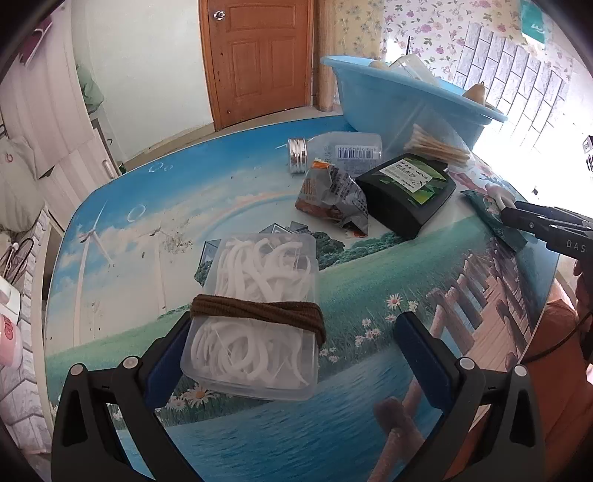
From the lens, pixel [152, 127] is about 1088 mm away.
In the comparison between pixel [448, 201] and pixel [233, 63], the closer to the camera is pixel [448, 201].
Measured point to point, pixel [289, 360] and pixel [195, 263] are 91 mm apart.
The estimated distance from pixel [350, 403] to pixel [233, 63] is 1713 mm.
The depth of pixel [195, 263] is 136 mm.
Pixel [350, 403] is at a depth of 87 mm.
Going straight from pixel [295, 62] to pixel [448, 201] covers 1830 mm.
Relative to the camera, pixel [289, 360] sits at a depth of 79 mm.
